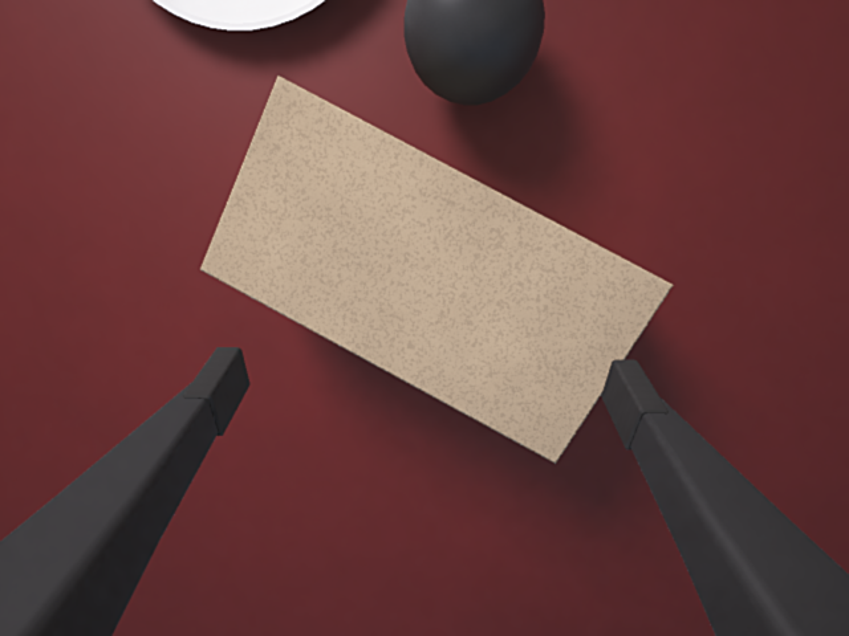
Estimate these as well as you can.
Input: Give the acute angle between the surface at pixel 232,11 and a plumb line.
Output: ~62 deg.
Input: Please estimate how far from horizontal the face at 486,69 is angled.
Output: ~52 deg.
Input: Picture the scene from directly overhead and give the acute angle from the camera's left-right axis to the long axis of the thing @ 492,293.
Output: ~28 deg.
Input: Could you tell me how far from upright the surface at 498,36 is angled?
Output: ~54 deg.
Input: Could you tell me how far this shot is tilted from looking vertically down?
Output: ~12 deg.
